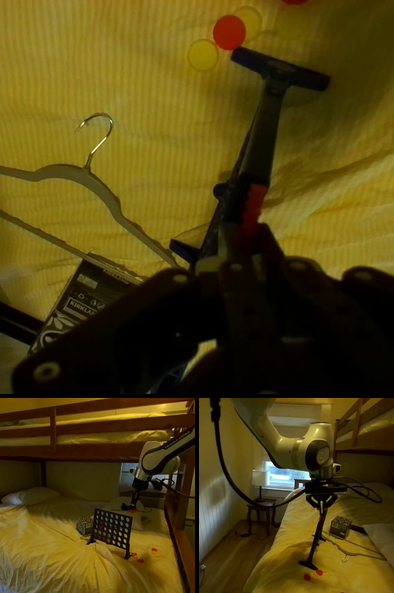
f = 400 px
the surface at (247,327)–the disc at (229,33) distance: 36.0 cm
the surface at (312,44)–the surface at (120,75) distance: 19.8 cm
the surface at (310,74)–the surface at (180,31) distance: 13.5 cm
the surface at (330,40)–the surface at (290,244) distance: 23.4 cm
